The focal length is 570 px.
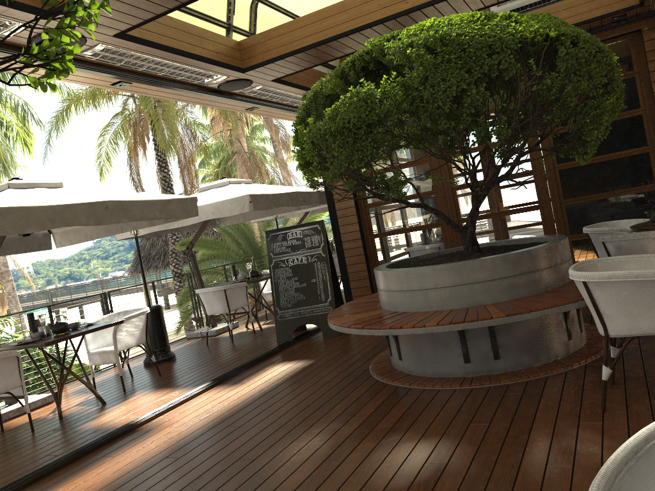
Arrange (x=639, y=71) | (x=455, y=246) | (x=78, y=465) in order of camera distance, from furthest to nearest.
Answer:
(x=455, y=246) → (x=639, y=71) → (x=78, y=465)

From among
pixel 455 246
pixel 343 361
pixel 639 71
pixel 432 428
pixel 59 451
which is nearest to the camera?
pixel 432 428

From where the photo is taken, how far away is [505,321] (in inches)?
141

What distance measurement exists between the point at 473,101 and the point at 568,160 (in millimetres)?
4155

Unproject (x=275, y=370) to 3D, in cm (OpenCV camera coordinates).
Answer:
(-51, 133, 556)

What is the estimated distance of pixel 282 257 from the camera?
7046mm

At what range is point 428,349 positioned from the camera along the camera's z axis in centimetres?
427

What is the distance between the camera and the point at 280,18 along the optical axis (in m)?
6.58

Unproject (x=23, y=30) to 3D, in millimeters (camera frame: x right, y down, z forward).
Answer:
(-2064, -1390, 3857)

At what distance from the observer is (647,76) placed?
6558 mm

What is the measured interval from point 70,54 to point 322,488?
245 centimetres

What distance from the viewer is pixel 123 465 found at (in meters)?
3.68

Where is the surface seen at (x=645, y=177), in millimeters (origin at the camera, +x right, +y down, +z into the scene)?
(3742, -675, 6682)

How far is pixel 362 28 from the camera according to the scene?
5094 millimetres

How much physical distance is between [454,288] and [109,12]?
3.46 metres

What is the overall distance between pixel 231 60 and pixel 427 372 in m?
3.44

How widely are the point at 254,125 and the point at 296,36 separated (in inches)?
1676

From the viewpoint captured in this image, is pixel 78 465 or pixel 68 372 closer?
pixel 78 465

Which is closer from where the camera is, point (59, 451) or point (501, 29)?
point (501, 29)

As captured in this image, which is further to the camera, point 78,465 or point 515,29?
point 78,465

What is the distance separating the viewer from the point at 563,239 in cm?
437

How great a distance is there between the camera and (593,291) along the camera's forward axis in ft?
9.99

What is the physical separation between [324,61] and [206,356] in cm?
378
